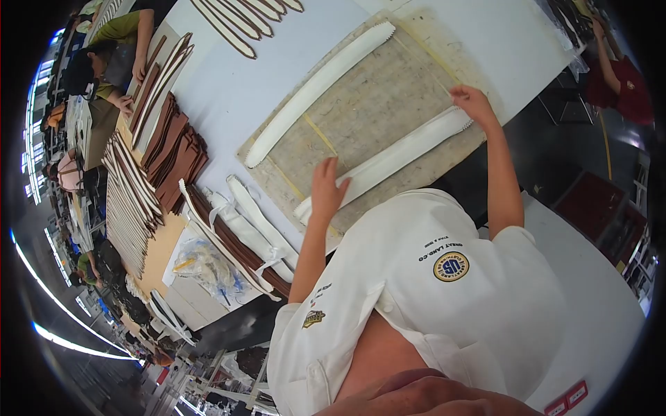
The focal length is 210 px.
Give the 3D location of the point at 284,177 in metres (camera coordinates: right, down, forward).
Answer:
(-0.158, -0.069, 0.609)

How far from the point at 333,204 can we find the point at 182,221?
27.00 inches

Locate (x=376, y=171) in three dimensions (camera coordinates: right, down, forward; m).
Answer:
(0.099, -0.078, 0.553)

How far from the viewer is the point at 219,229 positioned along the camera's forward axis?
656 mm

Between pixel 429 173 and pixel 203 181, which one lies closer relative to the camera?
pixel 429 173

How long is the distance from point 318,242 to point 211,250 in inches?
20.21

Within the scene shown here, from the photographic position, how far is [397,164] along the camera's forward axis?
21.31 inches

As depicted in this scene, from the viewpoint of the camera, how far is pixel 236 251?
69.7 cm

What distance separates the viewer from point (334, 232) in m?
0.654

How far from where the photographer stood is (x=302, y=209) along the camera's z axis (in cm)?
62.3

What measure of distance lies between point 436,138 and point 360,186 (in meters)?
0.245

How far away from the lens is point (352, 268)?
0.986 feet

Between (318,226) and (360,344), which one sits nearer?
(360,344)

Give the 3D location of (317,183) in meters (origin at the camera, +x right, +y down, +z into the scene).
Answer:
(-0.051, -0.042, 0.511)

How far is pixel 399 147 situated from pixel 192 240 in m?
0.823

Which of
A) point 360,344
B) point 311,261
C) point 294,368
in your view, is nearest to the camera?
point 360,344

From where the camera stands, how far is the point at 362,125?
53.1cm

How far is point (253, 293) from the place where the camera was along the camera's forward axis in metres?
0.834

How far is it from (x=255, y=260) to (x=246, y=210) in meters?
0.184

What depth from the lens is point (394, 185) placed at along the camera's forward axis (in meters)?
0.578

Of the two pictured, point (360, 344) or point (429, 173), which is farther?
point (429, 173)

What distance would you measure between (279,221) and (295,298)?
281 mm

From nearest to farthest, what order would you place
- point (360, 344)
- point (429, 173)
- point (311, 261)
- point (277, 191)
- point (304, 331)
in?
point (360, 344), point (304, 331), point (311, 261), point (429, 173), point (277, 191)
